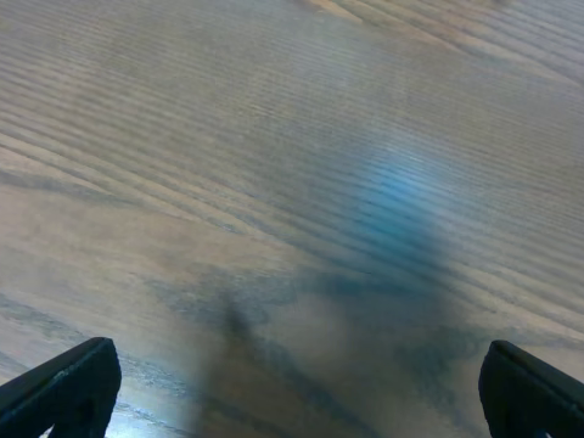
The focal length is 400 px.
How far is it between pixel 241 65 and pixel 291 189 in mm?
94

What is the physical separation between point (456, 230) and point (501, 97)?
10.9 centimetres

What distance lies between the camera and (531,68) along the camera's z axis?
272 mm

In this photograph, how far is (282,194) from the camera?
0.704 ft

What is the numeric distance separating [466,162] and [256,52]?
0.489 ft

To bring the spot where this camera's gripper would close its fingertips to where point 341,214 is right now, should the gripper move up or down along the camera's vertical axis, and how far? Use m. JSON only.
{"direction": "up", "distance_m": 0.036}

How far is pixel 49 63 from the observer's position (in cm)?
23.9

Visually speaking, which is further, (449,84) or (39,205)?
(449,84)

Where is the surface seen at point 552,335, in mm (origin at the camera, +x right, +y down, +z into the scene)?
(130, 58, 194)

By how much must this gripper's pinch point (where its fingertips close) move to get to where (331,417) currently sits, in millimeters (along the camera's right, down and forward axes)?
(17, 53, 76)

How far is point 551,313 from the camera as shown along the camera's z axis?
198mm

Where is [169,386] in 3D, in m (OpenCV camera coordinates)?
(-0.053, 0.073, 0.171)

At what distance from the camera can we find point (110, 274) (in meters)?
0.189

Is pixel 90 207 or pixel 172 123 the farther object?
pixel 172 123

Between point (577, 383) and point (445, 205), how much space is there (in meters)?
0.158

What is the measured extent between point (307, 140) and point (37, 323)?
0.536 feet

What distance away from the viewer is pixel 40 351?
173 millimetres

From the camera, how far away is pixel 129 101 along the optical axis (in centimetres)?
23.2

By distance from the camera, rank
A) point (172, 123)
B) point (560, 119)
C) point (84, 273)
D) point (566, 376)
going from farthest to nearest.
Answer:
point (560, 119) → point (172, 123) → point (84, 273) → point (566, 376)

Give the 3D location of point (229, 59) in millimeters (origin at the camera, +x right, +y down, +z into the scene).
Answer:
(-40, -102, 252)

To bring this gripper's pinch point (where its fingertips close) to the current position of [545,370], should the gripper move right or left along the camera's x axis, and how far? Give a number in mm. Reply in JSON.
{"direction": "right", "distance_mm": 49}

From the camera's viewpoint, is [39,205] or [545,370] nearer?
[545,370]

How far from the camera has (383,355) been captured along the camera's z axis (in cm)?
18.4

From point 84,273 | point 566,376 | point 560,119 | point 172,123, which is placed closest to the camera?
point 566,376

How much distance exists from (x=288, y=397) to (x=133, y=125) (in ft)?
0.547

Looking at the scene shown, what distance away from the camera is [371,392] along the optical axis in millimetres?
176

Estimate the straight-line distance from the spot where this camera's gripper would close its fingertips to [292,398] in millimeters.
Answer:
90
